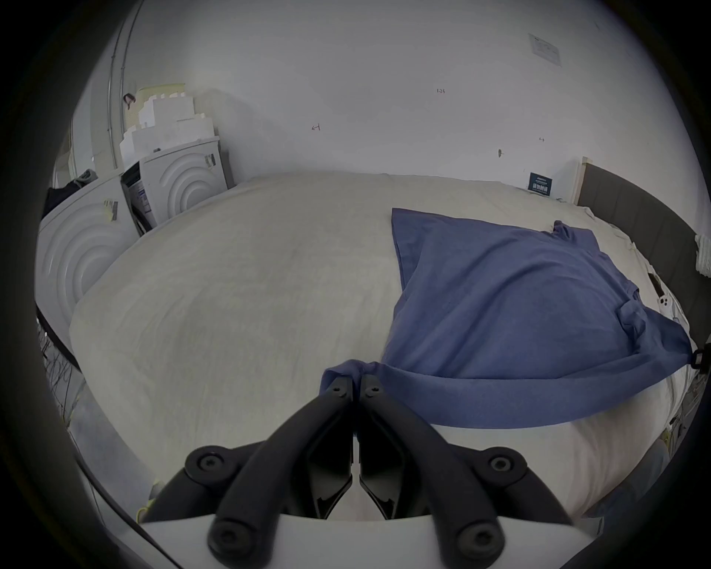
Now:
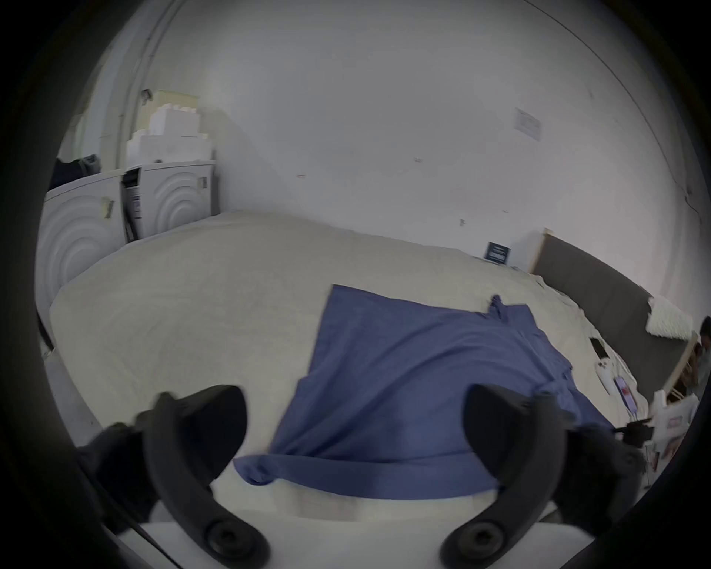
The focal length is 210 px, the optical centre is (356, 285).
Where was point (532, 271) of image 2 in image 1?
[577, 203]
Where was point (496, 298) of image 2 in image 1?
[557, 223]
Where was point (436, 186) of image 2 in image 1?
[464, 116]
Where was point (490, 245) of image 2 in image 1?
[532, 176]
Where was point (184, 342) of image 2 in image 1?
[206, 312]
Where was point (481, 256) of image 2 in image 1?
[525, 187]
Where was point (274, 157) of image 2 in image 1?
[282, 116]
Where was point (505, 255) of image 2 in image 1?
[548, 186]
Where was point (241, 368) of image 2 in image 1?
[286, 329]
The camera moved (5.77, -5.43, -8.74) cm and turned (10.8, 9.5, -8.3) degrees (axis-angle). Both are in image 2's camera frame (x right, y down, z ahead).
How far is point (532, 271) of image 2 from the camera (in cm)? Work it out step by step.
Match in image 1: (577, 203)
Lens distortion: too large to triangulate
Depth by eye ≈ 105.5 cm
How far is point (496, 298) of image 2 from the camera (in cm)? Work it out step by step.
Match in image 1: (557, 223)
Lens distortion: too large to triangulate
Depth by eye ≈ 55.4 cm
